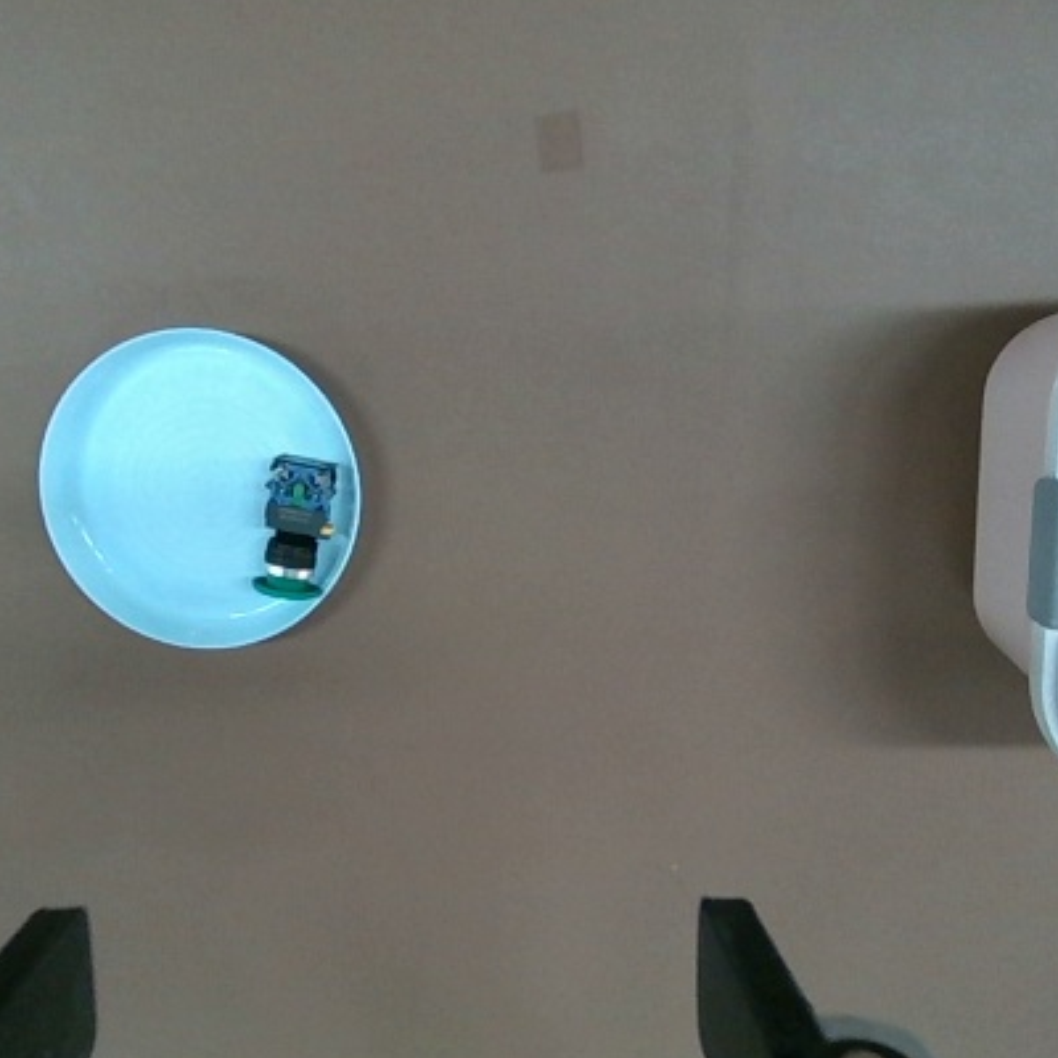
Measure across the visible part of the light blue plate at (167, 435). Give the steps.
Actual size: about 18.3 cm
Edge pixels: (201, 329), (201, 646)
Size in the image = 646 - 329 = 317 px
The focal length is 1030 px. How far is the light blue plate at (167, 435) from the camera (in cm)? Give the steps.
Distance = focal length * actual size / size in the image = 1030 * 18.3 / 317 = 59.5 cm
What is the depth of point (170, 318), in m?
0.578
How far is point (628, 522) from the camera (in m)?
0.589
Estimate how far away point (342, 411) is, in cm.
58.4
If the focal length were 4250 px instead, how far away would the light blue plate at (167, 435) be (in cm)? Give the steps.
Distance = focal length * actual size / size in the image = 4250 * 18.3 / 317 = 245.3 cm
